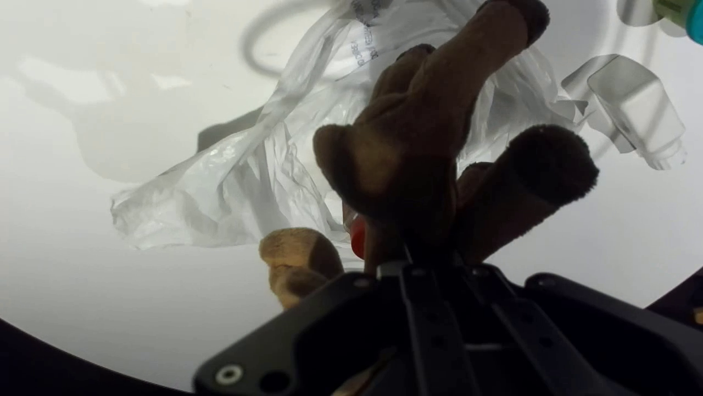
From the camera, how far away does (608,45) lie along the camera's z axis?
0.349m

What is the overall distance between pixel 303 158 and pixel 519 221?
0.280 meters

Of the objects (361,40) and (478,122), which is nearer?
(361,40)

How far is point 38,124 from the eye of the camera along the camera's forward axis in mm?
365

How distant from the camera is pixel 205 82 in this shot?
1.147ft

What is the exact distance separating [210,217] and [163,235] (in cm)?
3.6

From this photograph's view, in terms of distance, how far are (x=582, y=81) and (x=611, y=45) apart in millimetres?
35

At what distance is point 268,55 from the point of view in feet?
1.111

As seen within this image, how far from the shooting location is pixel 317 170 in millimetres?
406

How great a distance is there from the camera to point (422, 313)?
0.099 meters

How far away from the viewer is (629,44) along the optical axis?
35.0cm

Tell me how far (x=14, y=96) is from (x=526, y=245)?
55.7cm

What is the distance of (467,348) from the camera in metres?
0.097

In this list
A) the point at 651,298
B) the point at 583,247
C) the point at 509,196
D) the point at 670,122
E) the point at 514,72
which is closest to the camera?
the point at 509,196

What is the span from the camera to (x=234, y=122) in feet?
1.235

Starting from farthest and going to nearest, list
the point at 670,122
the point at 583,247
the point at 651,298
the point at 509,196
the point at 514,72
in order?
1. the point at 651,298
2. the point at 583,247
3. the point at 670,122
4. the point at 514,72
5. the point at 509,196

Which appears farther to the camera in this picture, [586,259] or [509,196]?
[586,259]

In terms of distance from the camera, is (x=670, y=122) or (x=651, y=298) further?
(x=651, y=298)

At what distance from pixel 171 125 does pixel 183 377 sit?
0.493 m

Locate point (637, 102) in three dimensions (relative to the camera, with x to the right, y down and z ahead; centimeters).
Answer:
(22.6, -7.9, 32.2)

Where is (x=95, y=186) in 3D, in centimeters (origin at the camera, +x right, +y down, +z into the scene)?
(-26.4, -1.5, 41.3)

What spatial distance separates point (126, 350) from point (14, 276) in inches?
7.63

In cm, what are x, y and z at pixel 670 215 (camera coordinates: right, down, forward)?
(38.9, 1.8, 49.5)
